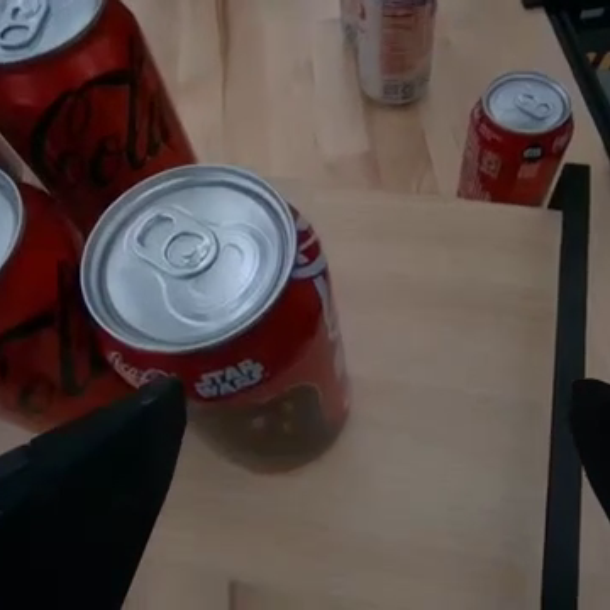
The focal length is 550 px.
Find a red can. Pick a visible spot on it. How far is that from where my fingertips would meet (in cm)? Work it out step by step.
Where the fingertips would meet: at (383, 405), depth ~ 11.0 cm
Red can: at (63, 78), depth ~ 18.3 cm
Ahead = object depth - fingertip depth = 18.3 - 11.0 = 7.3 cm
Right of the fingertips ~ -10.0 cm
Down from the fingertips ~ -9.7 cm
Distance = sqrt(ahead**2 + right**2 + down**2) = sqrt(7.3**2 + (-10.0)**2 + (-9.7)**2) = 15.7 cm
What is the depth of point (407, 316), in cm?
25.9
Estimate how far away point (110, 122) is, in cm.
19.7
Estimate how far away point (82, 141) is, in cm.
19.7
